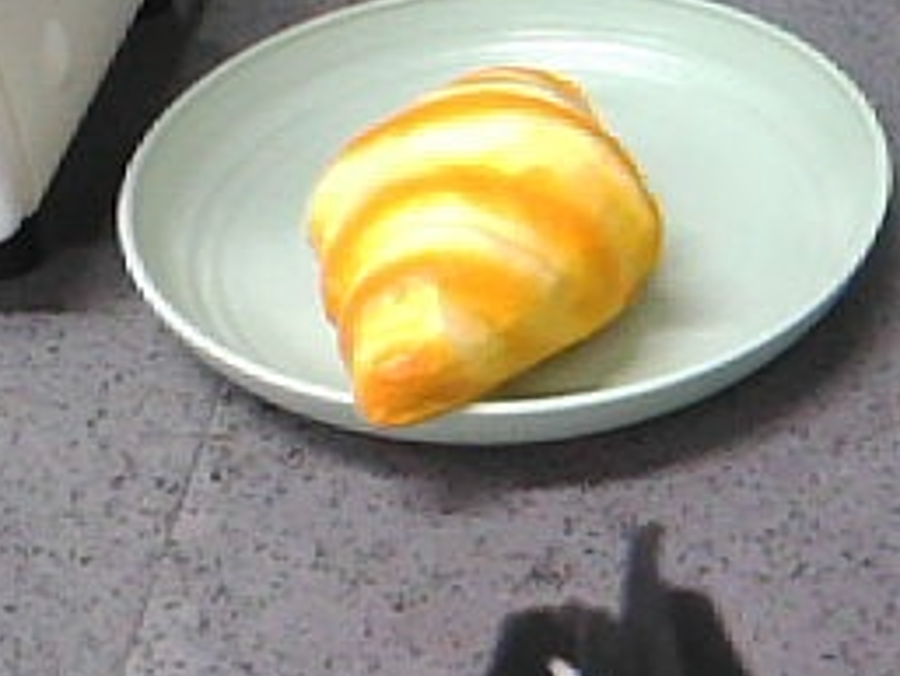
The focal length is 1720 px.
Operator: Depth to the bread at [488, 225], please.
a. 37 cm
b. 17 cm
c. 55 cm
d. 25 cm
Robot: a
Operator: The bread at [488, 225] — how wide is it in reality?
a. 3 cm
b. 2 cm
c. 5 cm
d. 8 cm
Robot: d
